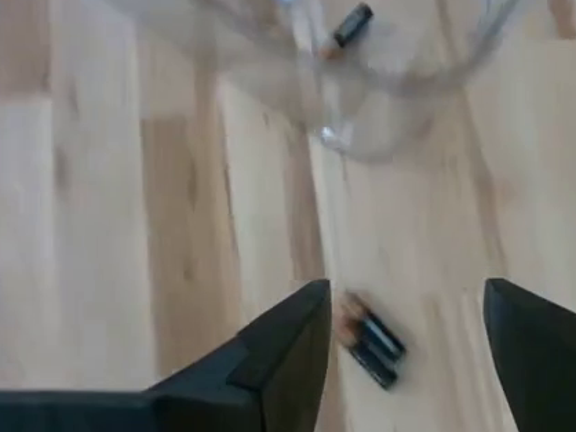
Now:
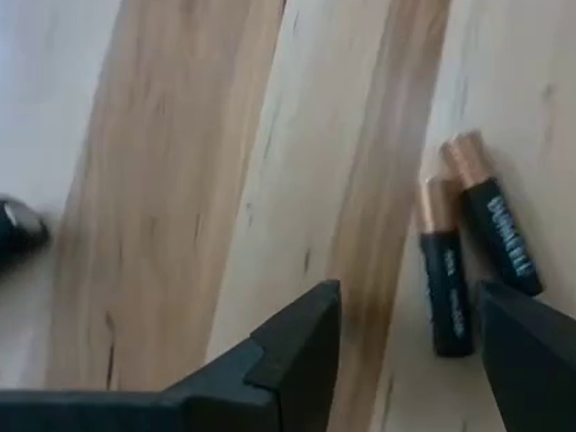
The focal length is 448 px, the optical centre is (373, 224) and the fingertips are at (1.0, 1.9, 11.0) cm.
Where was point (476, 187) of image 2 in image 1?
[359, 317]
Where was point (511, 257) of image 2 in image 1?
[386, 344]
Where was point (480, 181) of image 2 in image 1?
[360, 313]
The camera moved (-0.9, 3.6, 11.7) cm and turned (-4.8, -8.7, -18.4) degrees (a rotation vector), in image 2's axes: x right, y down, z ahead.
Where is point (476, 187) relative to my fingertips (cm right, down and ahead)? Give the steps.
Match in image 1: (359, 317)
Lens distortion: small
Without the rotation = (359, 317) rotated by (4.8, 8.7, 18.4) degrees = (403, 281)
Shift in y = 281 − 187 = 94 px
Pixels from centre = 281 − 224 = 57 px
Depth = (focal length × move down − pixels from centre × move ahead) ÷ shift = (448 × 3.6 − 57 × 11.7) ÷ 94 = (1612.8 − 666.9) ÷ 94 = 945.9 ÷ 94 = 10.1 cm
Right of the camera = (x − centre x) × depth ÷ focal length = (476 − 373) × 10.1 ÷ 448 = 2.3 cm
Down from the camera = (y − centre y) × depth ÷ focal length = (187 − 224) × 10.1 ÷ 448 = -0.8 cm
From the fingertips = (right, down, depth) − fingertips = (2.3, -0.8, 10.1) − (1.0, 1.9, 11.0) = (1.3, -2.7, -0.9) cm
Between the fingers? no
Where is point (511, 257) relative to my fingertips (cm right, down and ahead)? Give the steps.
Match in image 1: (386, 344)
Lens distortion: small
Without the rotation = (386, 344) rotated by (4.8, 8.7, 18.4) degrees = (420, 315)
Shift in x = 420 − 511 = -91 px
Pixels from centre = 420 − 373 = 47 px
Depth = (focal length × move right − pixels from centre × move ahead) ÷ shift = (448 × (-0.9) − 47 × 11.7) ÷ (-91) = (-403.2 − 549.9) ÷ (-91) = -953.1 ÷ (-91) = 10.5 cm
Right of the camera = (x − centre x) × depth ÷ focal length = (511 − 373) × 10.5 ÷ 448 = 3.2 cm
Down from the camera = (y − centre y) × depth ÷ focal length = (257 − 224) × 10.5 ÷ 448 = 0.8 cm
From the fingertips = (right, down, depth) − fingertips = (3.2, 0.8, 10.5) − (1.0, 1.9, 11.0) = (2.2, -1.1, -0.5) cm
Between the fingers? maybe
